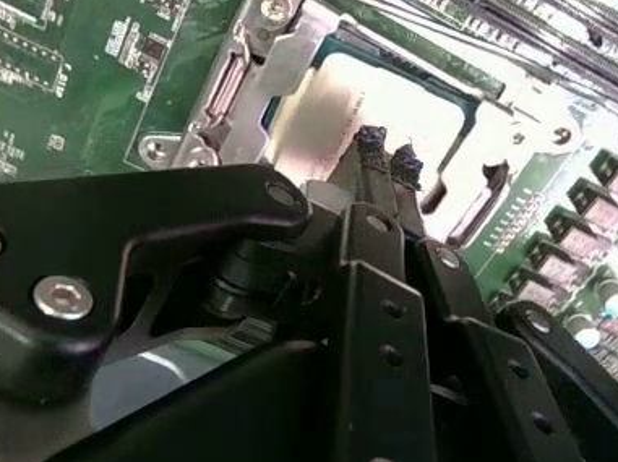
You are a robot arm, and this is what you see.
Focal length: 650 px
Q1. Check: the silvery cover at (253, 46) nearer than 0.1 meters to camera?
A. Yes
B. No
A1. B

Q2. If I'm looking through this camera, how far away is the spot at pixel (112, 302)?
A. 0.075 meters
B. 0.042 meters
C. 0.131 meters
D. 0.231 meters
A2. A

Q3. Tell me the distance from the viewpoint to the cpu at (328, 112).
A. 0.271 meters
B. 0.162 meters
A3. B

Q4. I need the actual distance from the cpu at (328, 112) to the silvery cover at (253, 46), not the on-screen one.
A. 0.046 meters
B. 0.164 meters
C. 0.087 meters
D. 0.025 meters
A4. D

